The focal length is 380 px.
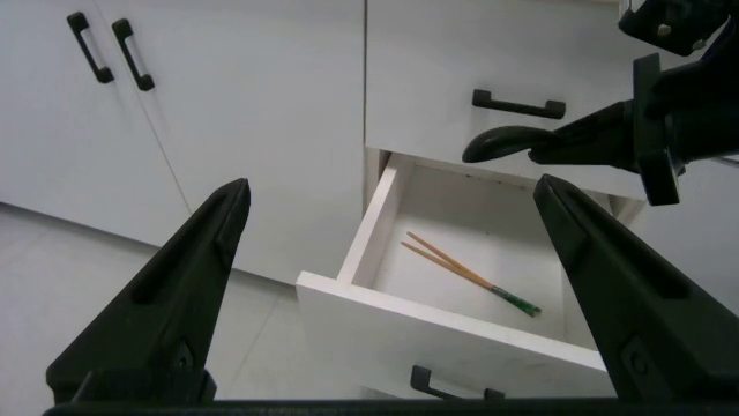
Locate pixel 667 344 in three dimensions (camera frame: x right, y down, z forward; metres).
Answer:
(0.058, 0.025, 0.073)

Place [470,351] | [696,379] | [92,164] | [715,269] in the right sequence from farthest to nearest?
[92,164], [715,269], [470,351], [696,379]

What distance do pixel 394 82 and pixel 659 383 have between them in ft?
1.447

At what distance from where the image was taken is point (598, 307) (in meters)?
0.097

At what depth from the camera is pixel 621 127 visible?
255mm

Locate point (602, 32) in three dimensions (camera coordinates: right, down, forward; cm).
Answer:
(23.1, -17.9, 37.3)

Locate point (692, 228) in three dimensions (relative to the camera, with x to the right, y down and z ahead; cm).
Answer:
(41.5, 1.8, 48.4)

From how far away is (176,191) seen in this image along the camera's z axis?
749 mm

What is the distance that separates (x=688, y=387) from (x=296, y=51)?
0.496 m

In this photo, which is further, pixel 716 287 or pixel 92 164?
pixel 92 164

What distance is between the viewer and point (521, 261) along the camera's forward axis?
2.044 ft

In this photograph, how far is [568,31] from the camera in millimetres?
380

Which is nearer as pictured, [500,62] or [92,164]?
[500,62]

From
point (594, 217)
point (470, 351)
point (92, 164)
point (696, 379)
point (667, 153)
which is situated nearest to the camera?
point (696, 379)

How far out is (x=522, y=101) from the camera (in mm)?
441

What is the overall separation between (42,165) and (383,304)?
2.893ft

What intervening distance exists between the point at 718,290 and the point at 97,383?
72.7 cm

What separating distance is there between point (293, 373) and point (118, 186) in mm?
547

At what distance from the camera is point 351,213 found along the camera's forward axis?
2.114 feet

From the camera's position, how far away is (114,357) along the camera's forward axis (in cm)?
6.7

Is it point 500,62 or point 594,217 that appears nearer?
point 594,217

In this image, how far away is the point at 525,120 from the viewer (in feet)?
1.488

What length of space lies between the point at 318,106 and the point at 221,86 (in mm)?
150
